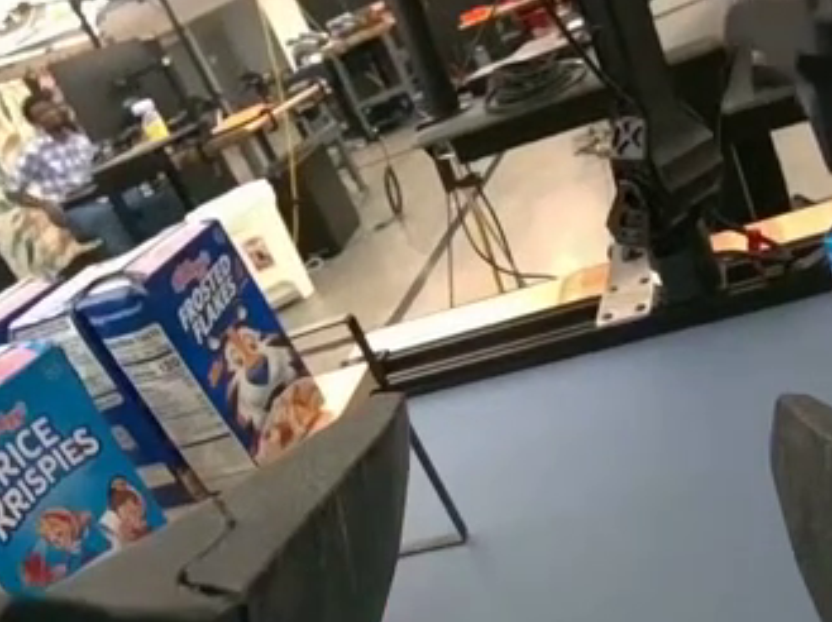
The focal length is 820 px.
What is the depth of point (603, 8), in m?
0.597
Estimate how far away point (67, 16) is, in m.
4.598
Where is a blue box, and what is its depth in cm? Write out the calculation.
Position in the image: (183, 317)
Edge pixels: (143, 397), (272, 308)
Apparent size = √((272 − 143)² + (397 − 308)²) = 157 px
Real size ≈ 8.0 cm
Distance from the camera = focal length × real size ÷ apparent size = 820 × 8.0 ÷ 157 = 41.8 cm
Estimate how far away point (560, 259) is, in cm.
315.3
